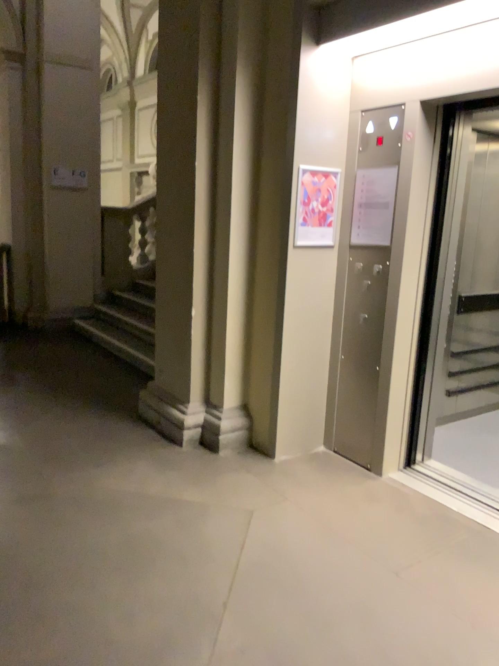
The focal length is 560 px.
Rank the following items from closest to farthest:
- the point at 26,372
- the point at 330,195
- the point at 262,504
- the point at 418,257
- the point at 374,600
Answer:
the point at 374,600 < the point at 262,504 < the point at 418,257 < the point at 330,195 < the point at 26,372

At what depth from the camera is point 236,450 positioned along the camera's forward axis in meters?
3.54

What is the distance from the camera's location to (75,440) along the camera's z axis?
3.62 m

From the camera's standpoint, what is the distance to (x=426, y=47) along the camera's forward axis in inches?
110

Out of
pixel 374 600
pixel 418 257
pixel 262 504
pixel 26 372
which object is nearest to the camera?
pixel 374 600

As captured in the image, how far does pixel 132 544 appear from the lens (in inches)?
99.1

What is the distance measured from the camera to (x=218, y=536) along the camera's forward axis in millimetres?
2613

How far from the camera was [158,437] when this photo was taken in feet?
12.2

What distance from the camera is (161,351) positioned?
3.85 metres

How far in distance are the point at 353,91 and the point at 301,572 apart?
2.58 metres

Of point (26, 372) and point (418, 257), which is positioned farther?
point (26, 372)

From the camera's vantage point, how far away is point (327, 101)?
3252 millimetres

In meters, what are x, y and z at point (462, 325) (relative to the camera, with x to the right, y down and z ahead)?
(1.56, 0.00, 4.05)

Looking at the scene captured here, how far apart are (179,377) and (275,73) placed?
1968 millimetres

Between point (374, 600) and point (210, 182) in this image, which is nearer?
point (374, 600)

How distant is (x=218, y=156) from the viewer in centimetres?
338

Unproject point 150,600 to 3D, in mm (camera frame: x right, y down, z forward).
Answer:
(-378, 1064, 2150)

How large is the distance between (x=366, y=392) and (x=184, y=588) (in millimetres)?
1599

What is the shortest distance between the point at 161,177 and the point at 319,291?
1.25m

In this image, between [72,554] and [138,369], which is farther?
[138,369]

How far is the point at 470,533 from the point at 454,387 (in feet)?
5.24

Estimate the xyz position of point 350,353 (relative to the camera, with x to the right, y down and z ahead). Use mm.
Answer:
(632, 174, 3430)

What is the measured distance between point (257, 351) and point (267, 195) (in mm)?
972
